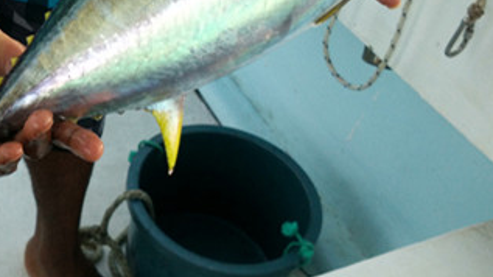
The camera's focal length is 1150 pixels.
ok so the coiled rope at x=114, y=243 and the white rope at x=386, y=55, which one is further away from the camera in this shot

the coiled rope

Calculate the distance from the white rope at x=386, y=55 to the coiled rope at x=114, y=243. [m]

0.48 m

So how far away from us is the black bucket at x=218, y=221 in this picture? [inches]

69 in

